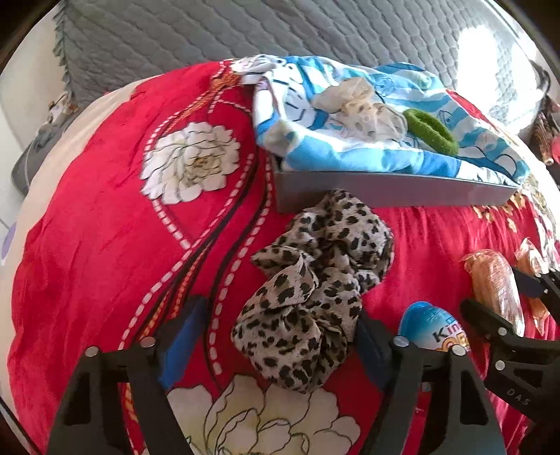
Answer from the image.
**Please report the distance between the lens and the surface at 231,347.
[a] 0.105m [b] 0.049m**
a

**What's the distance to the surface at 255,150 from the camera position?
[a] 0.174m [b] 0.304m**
a

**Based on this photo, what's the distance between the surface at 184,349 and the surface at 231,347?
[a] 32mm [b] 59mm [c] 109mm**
a

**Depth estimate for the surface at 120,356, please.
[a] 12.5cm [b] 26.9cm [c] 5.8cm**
c

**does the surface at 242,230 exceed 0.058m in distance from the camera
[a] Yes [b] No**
a

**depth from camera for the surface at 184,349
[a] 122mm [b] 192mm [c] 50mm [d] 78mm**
d

